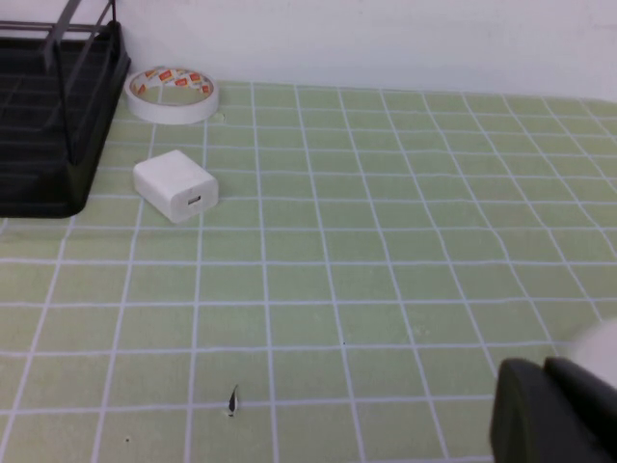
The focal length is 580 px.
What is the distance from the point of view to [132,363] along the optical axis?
0.363 metres

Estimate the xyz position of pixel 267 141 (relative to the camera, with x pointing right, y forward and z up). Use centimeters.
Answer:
(-3.8, 56.9, 10.1)

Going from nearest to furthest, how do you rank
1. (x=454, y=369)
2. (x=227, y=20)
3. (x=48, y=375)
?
(x=48, y=375), (x=454, y=369), (x=227, y=20)

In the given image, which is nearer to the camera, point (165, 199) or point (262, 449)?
point (262, 449)

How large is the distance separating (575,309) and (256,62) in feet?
1.393

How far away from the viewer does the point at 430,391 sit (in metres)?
0.373

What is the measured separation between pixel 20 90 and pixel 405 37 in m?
0.401

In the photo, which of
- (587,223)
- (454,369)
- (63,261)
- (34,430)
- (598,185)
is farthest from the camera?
(598,185)

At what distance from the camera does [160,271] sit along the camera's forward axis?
1.389 ft

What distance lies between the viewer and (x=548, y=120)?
657 millimetres

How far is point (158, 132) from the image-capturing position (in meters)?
0.560

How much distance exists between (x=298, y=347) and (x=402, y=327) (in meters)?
0.077

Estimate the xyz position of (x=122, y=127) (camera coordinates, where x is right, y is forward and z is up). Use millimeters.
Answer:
(-174, 560, 111)

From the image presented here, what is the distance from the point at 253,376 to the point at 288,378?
0.073 ft

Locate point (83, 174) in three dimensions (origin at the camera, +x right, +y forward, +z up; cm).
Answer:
(-18.0, 47.5, 5.7)

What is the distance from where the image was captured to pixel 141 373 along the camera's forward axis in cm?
35.8

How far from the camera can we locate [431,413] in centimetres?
36.1

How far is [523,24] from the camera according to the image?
655 mm

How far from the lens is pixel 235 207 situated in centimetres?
48.6

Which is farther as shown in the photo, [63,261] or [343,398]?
[63,261]

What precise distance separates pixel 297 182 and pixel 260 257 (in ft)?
0.342

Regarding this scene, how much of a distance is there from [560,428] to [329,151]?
0.491 m

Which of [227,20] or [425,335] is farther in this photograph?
[227,20]
